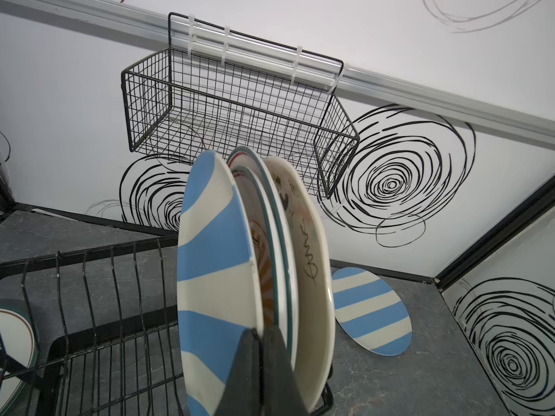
**Determine whether the spot at (112,140) or the spot at (115,48) is closer to the camera.
(a) the spot at (115,48)
(b) the spot at (112,140)**
a

**Determine whether the spot at (0,33) or the spot at (52,122) is closer to the camera.
(a) the spot at (0,33)
(b) the spot at (52,122)**
a

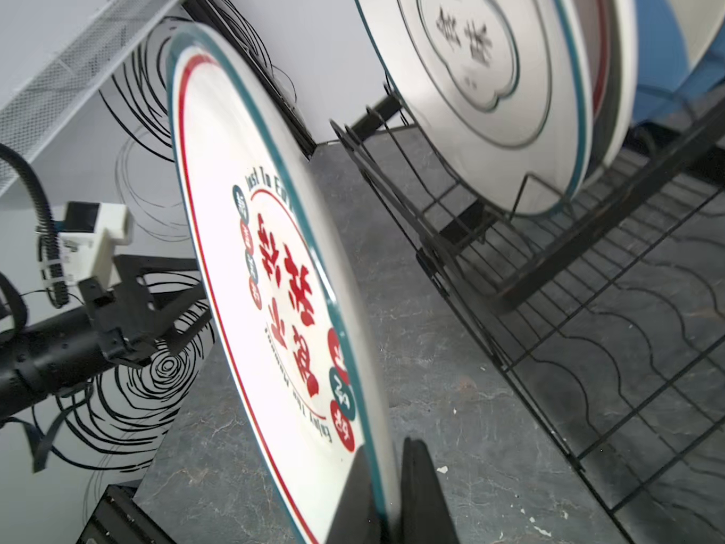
**Determine whether the spot at (177,132) or the spot at (482,98) is closer to the camera.
(a) the spot at (482,98)
(b) the spot at (177,132)**
b

**Determine whether the spot at (399,6) or the spot at (133,410) is closer to the camera.
(a) the spot at (399,6)
(b) the spot at (133,410)**
a

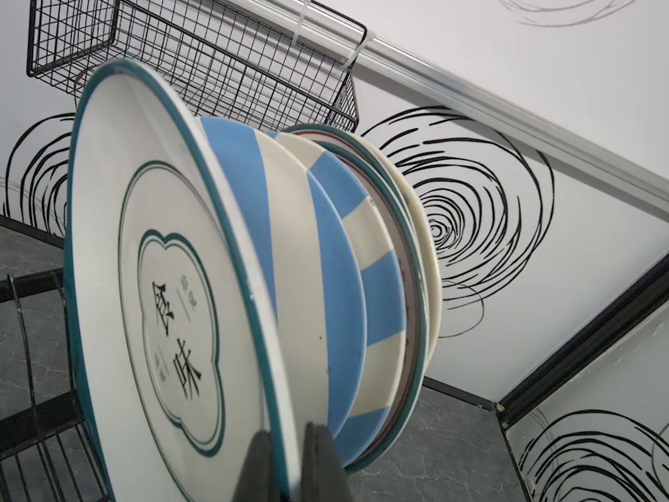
**Determine whether the spot at (117,270) or the spot at (281,475) is closer to the camera.
(a) the spot at (281,475)
(b) the spot at (117,270)**
a

**Determine whether the spot at (257,346) or the spot at (309,244) is closer to the camera.
(a) the spot at (309,244)
(b) the spot at (257,346)**
b

